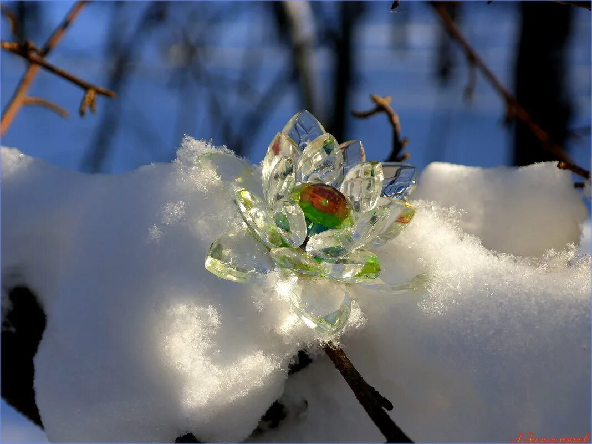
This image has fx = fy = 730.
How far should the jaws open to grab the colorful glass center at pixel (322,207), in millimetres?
23 mm
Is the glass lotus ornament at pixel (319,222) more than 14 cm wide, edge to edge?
nope
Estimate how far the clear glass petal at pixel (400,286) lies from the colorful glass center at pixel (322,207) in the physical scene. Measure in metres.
0.04 m
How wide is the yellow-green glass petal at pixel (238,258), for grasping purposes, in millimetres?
17 mm
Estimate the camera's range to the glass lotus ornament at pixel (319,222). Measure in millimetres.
257 mm
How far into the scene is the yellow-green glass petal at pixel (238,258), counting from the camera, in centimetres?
25 cm
